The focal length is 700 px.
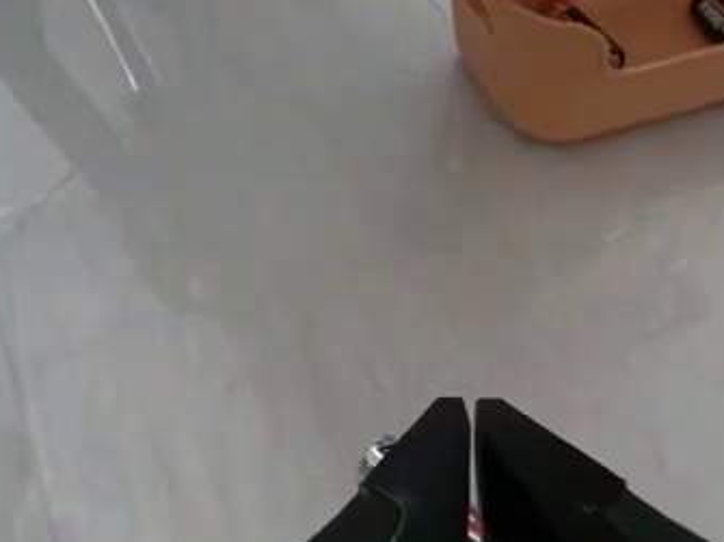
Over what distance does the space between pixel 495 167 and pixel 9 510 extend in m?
0.20

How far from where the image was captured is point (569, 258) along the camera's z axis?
238mm

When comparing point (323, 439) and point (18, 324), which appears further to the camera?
point (18, 324)

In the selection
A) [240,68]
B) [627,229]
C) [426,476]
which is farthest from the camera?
[240,68]

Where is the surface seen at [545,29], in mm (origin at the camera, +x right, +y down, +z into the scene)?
(63, -83, 240)

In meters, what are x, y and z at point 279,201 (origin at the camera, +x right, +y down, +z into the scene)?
(-0.030, -0.025, 0.261)

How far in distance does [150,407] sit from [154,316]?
0.109 feet

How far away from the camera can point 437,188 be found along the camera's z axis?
26.2 centimetres

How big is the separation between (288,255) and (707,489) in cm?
15.0

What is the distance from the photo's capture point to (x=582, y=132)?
265 millimetres

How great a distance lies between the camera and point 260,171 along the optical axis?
272mm

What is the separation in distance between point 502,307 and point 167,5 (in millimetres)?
228

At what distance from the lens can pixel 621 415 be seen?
0.660 ft

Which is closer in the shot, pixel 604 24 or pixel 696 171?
pixel 696 171

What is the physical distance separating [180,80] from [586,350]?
0.20m

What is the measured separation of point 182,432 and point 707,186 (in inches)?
8.03

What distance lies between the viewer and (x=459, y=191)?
0.26 meters

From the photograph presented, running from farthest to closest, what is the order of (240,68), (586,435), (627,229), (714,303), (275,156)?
1. (240,68)
2. (275,156)
3. (627,229)
4. (714,303)
5. (586,435)

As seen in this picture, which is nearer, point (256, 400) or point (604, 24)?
point (256, 400)

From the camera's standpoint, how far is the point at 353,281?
237 mm

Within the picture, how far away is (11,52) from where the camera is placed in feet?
1.07

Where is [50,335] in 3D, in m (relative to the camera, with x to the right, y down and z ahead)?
(-0.099, 0.021, 0.229)

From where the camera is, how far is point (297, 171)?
0.27 meters
